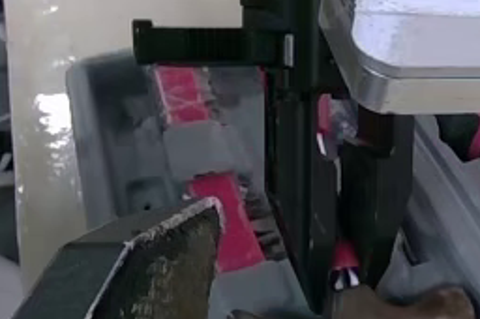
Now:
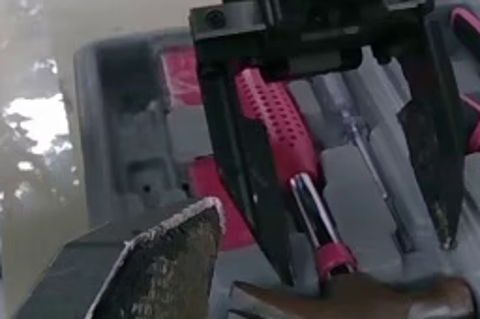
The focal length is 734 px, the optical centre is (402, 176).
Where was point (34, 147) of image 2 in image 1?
[53, 141]
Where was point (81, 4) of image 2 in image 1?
[101, 3]
